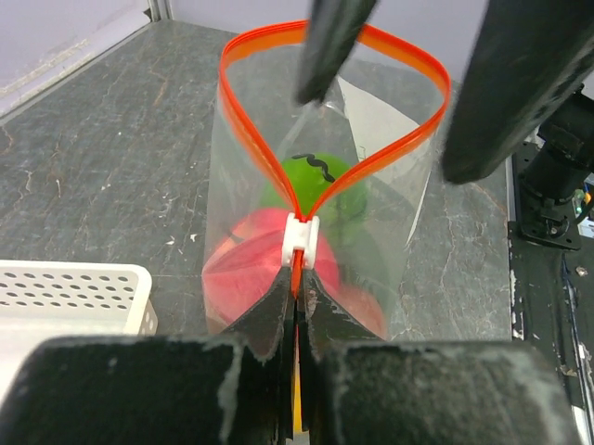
Question: Depth-wise, which is further back, the surface at column 97, row 428 or the surface at column 459, row 161?
Answer: The surface at column 459, row 161.

Question: Compute the depth of the surface at column 155, row 234 in camera coordinates.
Answer: 40.7 cm.

Question: camera distance: the surface at column 459, row 424 less than the surface at column 174, row 193?
Answer: Yep.

Question: Which is at a greater distance from the camera, the surface at column 37, row 67 or the surface at column 553, row 255?
Answer: The surface at column 37, row 67.

Question: How far off is the surface at column 459, row 161 from the surface at column 37, row 67?
Answer: 73.3 cm.

